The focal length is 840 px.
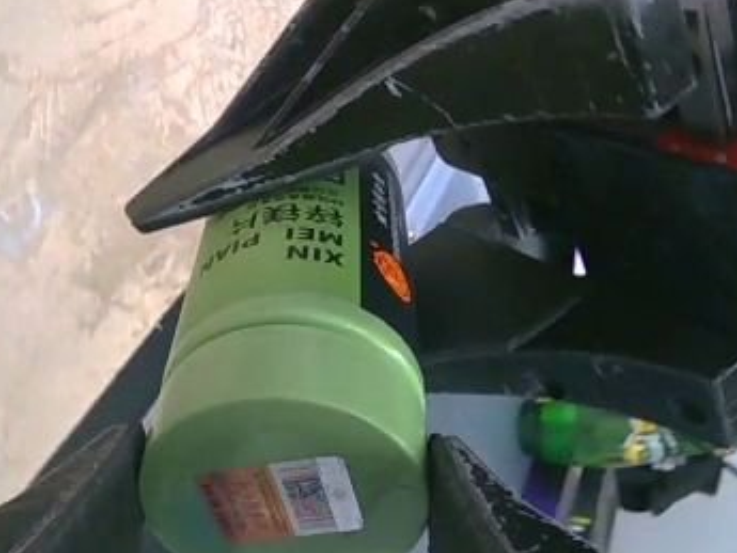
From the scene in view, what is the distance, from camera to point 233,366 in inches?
5.20

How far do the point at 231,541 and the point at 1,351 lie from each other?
195mm

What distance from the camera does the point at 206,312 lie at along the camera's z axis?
151mm

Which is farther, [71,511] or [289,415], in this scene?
[289,415]

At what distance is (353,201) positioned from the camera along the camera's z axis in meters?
0.18

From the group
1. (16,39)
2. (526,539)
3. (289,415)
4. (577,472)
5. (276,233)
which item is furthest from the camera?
(577,472)

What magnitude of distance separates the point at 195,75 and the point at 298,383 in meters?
0.31

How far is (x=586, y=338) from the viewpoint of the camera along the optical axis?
0.18 meters

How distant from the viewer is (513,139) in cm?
19.0

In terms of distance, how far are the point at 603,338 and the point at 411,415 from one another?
59 mm

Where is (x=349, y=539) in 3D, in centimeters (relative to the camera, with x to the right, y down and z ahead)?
(-0.3, 4.5, 14.2)

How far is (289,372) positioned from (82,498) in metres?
0.04

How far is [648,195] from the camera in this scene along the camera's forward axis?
0.16m

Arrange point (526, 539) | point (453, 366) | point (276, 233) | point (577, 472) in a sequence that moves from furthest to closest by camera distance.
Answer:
point (577, 472) → point (453, 366) → point (276, 233) → point (526, 539)

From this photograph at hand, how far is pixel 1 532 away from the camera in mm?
90

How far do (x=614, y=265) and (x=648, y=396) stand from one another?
0.03 m

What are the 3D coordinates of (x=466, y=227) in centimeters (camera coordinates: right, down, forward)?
(2.7, -1.3, 23.1)

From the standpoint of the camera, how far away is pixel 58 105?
1.080 feet

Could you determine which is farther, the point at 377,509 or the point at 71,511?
the point at 377,509

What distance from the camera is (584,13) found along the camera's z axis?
0.416ft

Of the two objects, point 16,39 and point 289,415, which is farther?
point 16,39

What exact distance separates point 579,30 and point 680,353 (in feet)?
0.23

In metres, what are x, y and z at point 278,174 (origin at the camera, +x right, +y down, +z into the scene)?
(-0.019, -0.021, 0.171)
